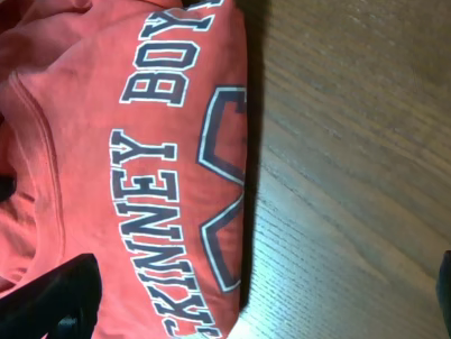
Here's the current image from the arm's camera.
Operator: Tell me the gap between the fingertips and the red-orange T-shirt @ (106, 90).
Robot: 7.3 inches
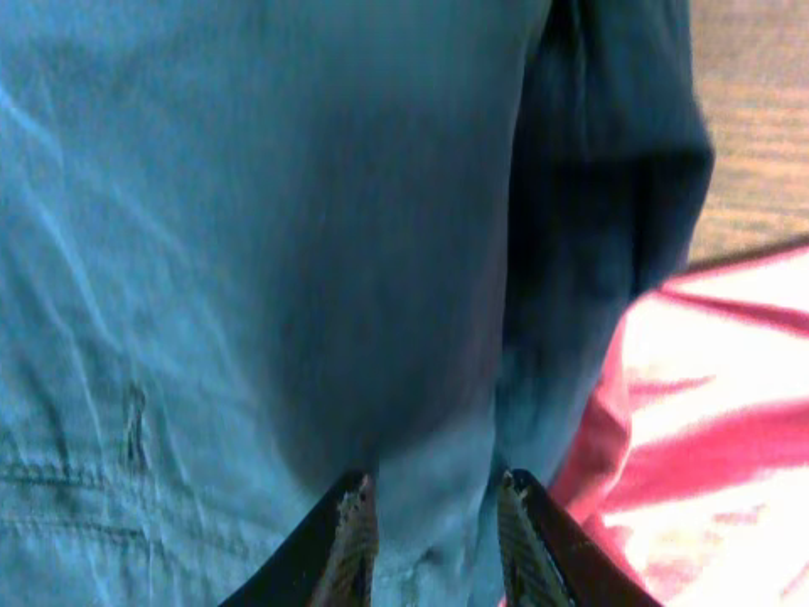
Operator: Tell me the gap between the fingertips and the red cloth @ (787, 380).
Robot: 6.0 inches
